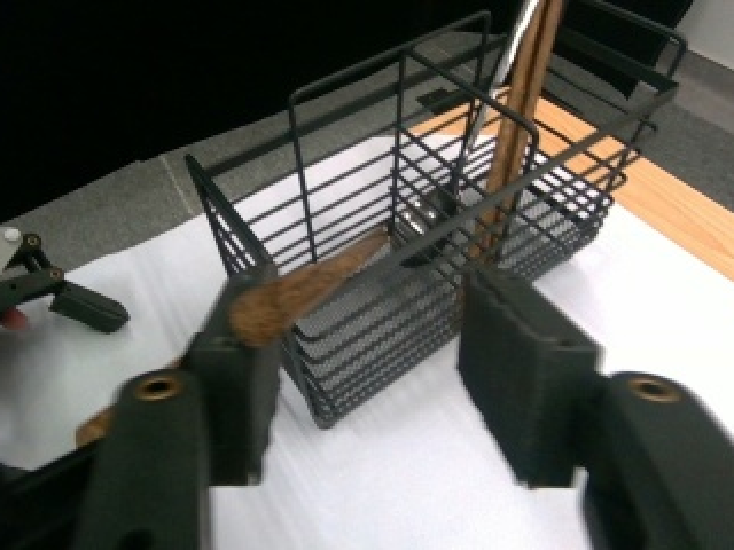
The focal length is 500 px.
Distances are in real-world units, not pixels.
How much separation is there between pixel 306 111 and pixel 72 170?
0.585 metres

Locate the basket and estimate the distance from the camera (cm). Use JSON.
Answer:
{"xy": [416, 218], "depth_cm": 28.5}

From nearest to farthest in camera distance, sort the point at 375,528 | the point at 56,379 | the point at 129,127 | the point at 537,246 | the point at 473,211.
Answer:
1. the point at 473,211
2. the point at 375,528
3. the point at 56,379
4. the point at 537,246
5. the point at 129,127

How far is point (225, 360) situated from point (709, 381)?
0.980 feet

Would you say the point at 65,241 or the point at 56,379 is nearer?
the point at 56,379

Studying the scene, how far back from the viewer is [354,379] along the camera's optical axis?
0.243 m

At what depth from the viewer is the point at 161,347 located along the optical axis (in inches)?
11.40

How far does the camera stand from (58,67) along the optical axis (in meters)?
0.913

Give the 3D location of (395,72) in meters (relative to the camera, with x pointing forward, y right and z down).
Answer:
(1.374, 0.076, -0.557)

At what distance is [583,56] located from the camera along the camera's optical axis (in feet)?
4.156

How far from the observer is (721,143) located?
4.639 feet

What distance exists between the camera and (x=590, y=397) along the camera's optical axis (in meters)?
0.075

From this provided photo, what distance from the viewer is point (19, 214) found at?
1.058m

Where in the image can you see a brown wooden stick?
(301,296)

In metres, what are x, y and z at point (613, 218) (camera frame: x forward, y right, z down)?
(0.357, 0.169, -0.039)

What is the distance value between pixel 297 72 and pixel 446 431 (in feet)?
3.801

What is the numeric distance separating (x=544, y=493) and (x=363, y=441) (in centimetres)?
9.0

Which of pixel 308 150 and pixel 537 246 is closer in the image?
pixel 537 246

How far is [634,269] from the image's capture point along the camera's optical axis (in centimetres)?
33.0
